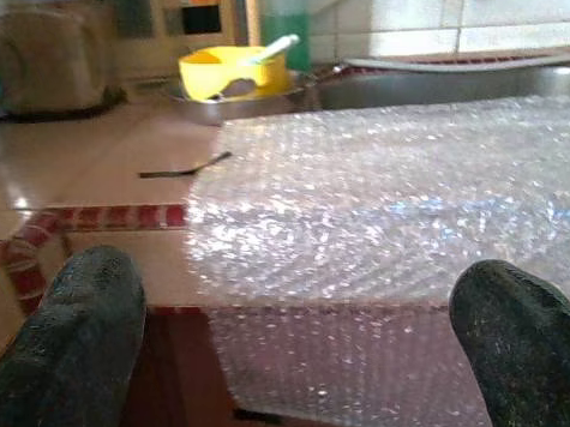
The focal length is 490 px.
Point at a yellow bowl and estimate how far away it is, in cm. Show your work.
Pixel: (210, 68)
Endpoints: (182, 74), (287, 71)
Size in the image = √((287 - 182)² + (74 - 71)²) = 105 px
Actual size ≈ 10.4 cm
Depth = focal length · actual size / size in the image = 490 · 10.4 / 105 = 48.5 cm
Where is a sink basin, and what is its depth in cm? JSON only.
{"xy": [389, 89], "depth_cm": 72.0}
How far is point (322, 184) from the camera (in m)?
0.310
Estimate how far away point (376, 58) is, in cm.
74.7
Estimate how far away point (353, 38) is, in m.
0.770
